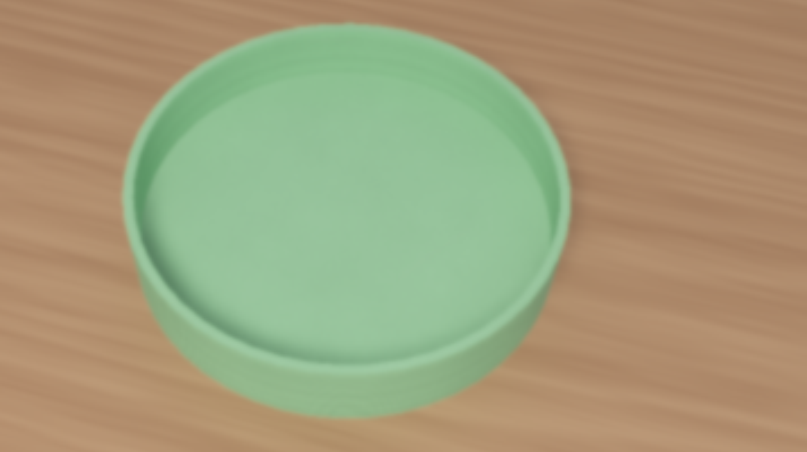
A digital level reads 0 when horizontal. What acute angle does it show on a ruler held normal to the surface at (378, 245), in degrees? about 90°
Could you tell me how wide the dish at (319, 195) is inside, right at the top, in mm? about 87 millimeters
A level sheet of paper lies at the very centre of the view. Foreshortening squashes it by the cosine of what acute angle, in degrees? about 37°
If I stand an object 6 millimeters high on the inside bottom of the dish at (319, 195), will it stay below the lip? yes
